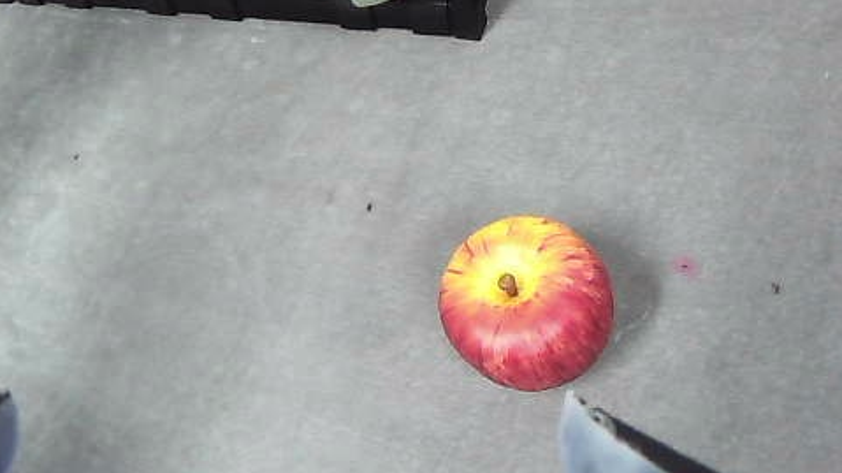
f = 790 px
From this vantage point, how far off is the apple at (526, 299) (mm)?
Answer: 321
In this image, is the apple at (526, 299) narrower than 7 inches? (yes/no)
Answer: Yes
